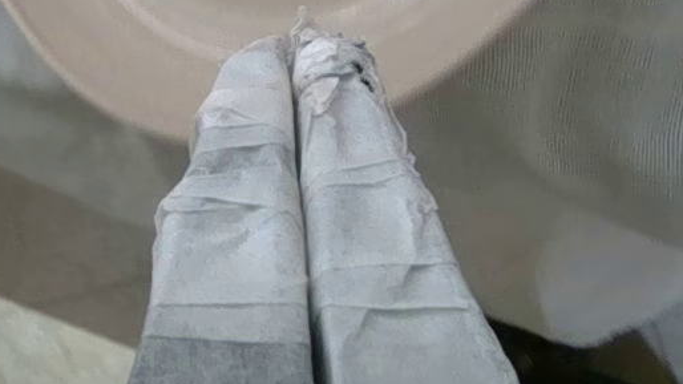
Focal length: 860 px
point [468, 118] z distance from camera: 0.204 m
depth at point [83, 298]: 0.952 m
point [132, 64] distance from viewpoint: 0.209 m
